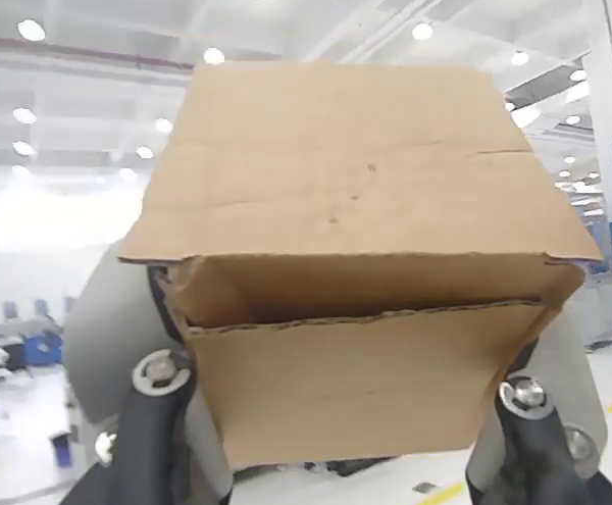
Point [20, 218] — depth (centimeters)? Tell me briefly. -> The z-distance from the camera to point [20, 218] is 924.7 centimeters.
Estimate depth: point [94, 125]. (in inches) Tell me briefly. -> The distance from the camera to point [94, 125] is 369.4 inches.
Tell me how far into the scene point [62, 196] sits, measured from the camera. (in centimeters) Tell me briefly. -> The distance from the camera to point [62, 196] is 961.7 centimeters.
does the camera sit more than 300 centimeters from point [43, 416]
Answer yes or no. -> Yes
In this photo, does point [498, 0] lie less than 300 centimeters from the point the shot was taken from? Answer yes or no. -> No
